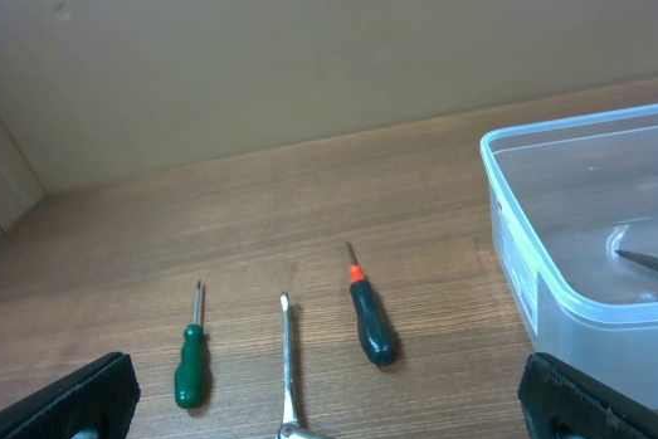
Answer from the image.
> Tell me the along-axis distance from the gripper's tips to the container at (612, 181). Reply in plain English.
About 22.7 centimetres along the axis.
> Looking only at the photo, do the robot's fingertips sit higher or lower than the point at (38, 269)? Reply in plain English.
In the photo, the robot's fingertips appear lower than the point at (38, 269).
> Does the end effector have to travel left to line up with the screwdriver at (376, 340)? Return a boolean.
false
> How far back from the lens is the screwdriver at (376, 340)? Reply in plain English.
Roughly 27.6 centimetres from the viewpoint.
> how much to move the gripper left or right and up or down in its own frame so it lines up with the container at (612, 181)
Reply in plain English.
Shift 21.7 centimetres right and 3.4 centimetres down.
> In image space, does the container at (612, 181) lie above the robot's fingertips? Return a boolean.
True.
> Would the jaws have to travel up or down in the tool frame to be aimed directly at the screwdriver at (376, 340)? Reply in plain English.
Shift down.
